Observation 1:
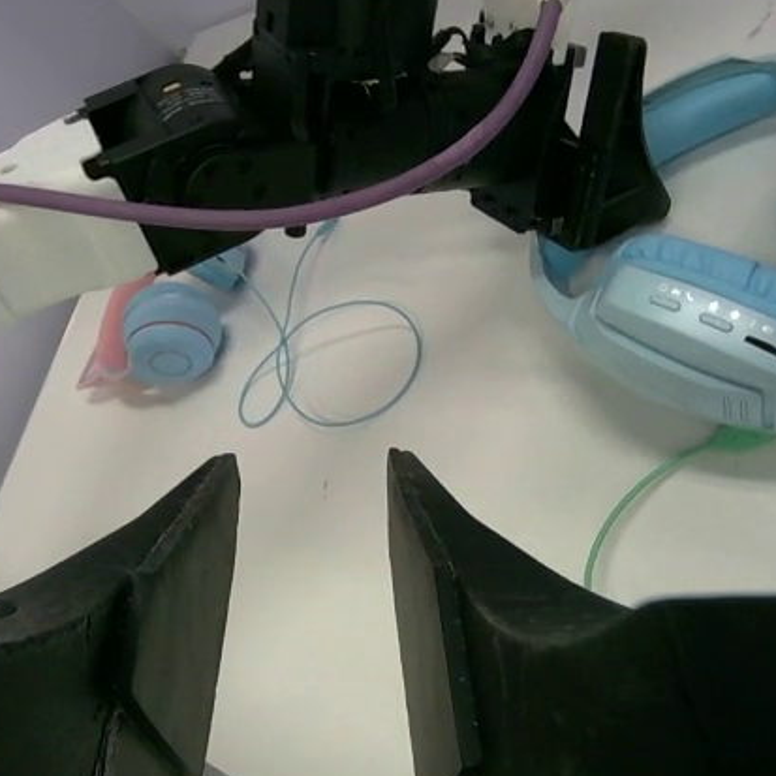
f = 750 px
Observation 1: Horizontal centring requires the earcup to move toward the right.
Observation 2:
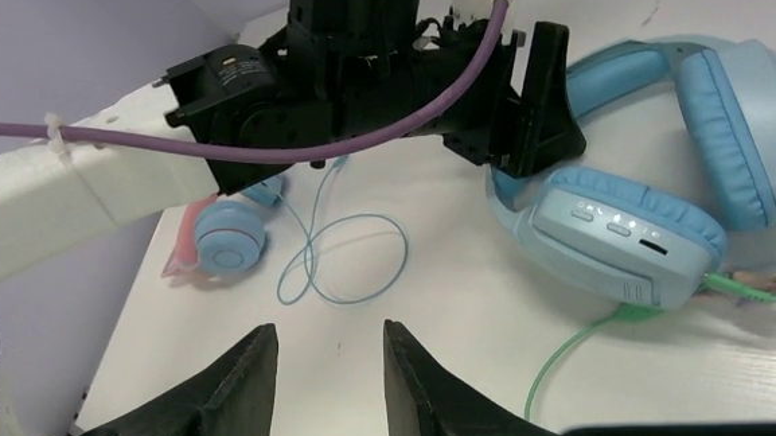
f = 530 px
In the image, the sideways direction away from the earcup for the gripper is right.
